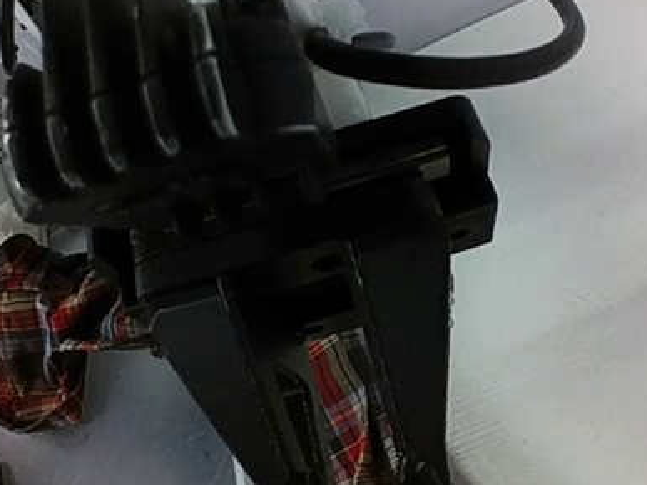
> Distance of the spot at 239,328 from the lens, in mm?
It's about 120 millimeters away.
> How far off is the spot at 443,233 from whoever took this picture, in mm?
It's about 119 millimeters away.
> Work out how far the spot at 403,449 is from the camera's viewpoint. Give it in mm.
I'd estimate 115 millimeters.
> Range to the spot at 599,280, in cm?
About 40.0 centimeters.
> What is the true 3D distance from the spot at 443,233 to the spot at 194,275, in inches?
The distance is about 2.1 inches.
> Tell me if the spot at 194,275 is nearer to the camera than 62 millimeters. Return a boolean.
False
